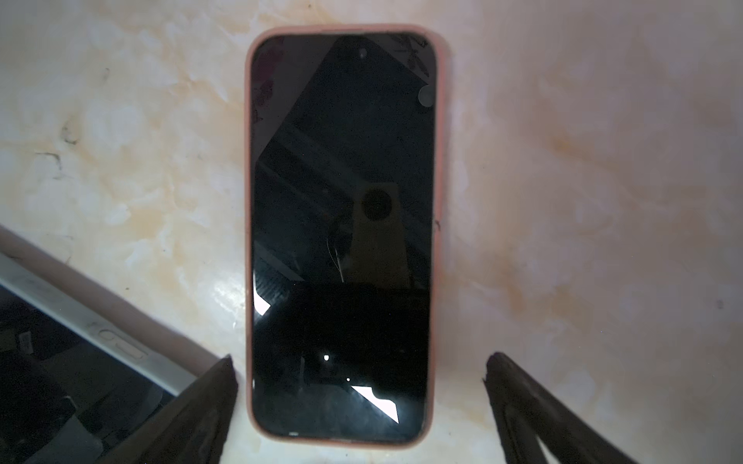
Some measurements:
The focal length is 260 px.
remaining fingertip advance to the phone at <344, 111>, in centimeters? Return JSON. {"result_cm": 4.7}
